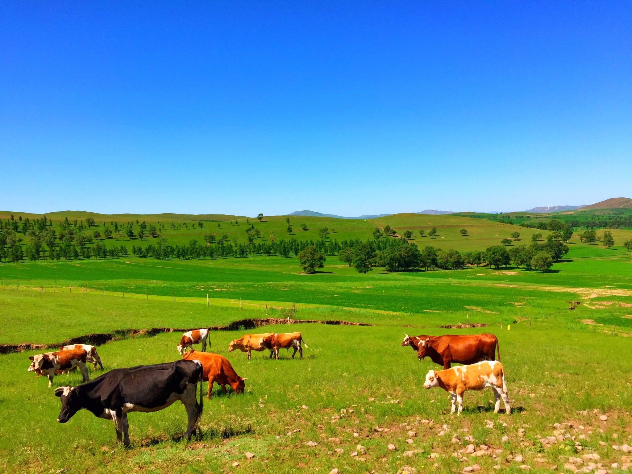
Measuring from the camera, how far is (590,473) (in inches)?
315

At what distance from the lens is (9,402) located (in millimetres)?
14641

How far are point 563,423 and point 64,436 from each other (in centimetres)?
1612

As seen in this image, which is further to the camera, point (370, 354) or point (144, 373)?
point (370, 354)

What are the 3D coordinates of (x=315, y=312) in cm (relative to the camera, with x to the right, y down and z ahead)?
(-6, 931, 4403)

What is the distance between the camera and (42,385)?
17000 mm

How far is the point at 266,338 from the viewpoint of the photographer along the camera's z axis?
22953mm

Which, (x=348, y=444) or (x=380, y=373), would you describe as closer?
(x=348, y=444)

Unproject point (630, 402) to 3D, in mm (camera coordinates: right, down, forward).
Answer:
(11709, 6156, 13266)

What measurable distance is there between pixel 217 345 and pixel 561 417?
21.1m

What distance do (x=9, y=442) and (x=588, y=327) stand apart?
167ft

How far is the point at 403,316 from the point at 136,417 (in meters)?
36.8

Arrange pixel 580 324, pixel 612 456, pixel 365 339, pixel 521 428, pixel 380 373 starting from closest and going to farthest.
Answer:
1. pixel 612 456
2. pixel 521 428
3. pixel 380 373
4. pixel 365 339
5. pixel 580 324

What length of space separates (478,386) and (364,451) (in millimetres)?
5395

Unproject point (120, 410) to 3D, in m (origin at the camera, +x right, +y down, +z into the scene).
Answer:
(-5.89, 5.23, 10.76)

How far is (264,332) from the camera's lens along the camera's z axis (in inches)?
1222

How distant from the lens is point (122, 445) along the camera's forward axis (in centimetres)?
1092

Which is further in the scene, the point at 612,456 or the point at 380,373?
the point at 380,373

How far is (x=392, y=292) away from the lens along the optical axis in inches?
3088

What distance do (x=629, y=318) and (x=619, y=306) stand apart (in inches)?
497

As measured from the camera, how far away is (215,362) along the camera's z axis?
15.5 meters

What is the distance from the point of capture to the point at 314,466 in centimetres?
934

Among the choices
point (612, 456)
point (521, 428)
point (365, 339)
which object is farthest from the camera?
point (365, 339)
